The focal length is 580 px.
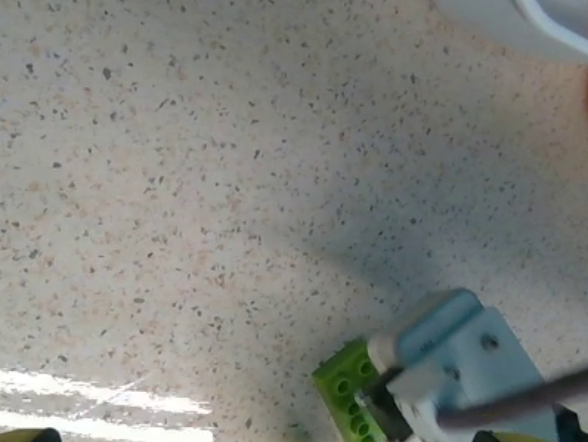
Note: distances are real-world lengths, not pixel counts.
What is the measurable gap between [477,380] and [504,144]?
0.186 metres

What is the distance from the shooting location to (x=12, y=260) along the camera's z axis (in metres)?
0.210

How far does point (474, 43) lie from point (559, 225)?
0.143 metres

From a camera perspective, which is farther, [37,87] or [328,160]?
[328,160]

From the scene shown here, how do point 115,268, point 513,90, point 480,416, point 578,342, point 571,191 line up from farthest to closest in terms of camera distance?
point 578,342 → point 571,191 → point 513,90 → point 115,268 → point 480,416

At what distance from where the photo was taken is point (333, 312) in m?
0.297

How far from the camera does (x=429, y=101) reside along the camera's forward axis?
30.9 cm

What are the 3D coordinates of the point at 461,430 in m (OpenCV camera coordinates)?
(0.055, 0.070, 0.190)

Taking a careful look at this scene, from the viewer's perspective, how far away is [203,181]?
247 millimetres

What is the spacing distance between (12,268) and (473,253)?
253 millimetres

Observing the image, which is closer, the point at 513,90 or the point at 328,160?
the point at 328,160

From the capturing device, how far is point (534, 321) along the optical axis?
392 mm

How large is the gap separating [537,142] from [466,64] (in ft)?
0.260

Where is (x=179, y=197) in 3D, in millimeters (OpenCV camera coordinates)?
(-49, -10, 242)

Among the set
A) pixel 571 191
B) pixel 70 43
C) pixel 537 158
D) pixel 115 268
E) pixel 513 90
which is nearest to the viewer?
pixel 70 43

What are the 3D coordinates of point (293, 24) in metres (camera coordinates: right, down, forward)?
(-0.001, -0.086, 0.258)

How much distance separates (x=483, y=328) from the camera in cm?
20.5

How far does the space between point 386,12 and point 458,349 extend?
16.8cm

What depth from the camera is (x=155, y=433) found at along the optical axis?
253 millimetres

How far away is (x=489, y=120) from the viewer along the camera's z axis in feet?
1.101

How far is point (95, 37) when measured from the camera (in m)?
0.214

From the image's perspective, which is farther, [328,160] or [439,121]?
[439,121]

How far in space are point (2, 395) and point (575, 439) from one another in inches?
8.96
